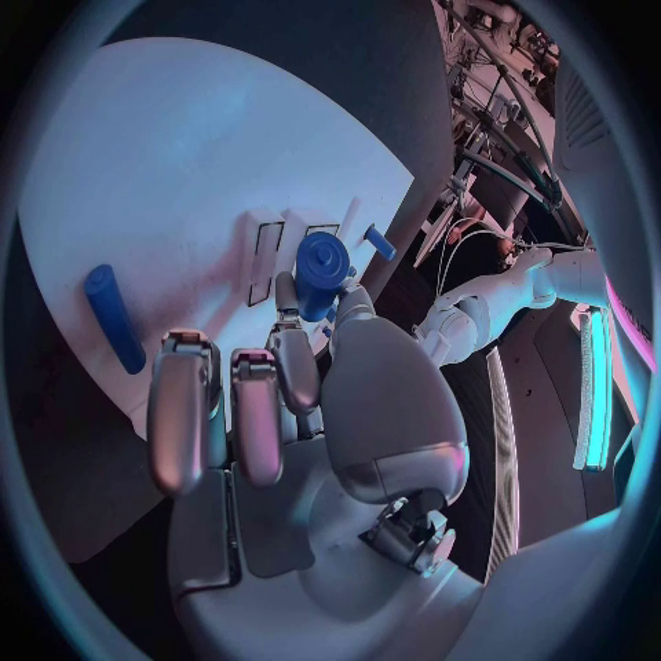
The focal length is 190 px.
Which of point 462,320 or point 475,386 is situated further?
point 475,386

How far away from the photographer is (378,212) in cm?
22.6

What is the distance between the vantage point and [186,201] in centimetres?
6.3

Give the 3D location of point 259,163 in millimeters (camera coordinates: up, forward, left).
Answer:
(70, 80, 35)

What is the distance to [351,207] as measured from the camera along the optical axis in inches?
6.72

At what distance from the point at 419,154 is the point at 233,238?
0.925 ft

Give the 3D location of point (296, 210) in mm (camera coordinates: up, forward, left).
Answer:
(68, 120, 20)

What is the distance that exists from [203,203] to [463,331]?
0.373 m

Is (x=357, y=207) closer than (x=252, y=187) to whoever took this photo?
No

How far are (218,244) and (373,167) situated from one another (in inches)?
6.12

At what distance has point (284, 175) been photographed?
96mm

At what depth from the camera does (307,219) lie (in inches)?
4.60

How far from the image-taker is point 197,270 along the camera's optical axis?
3.54 inches

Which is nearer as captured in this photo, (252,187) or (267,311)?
(252,187)

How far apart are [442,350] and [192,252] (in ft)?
1.104

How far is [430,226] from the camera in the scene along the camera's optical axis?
135.2 cm

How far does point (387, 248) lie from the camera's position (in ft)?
0.699
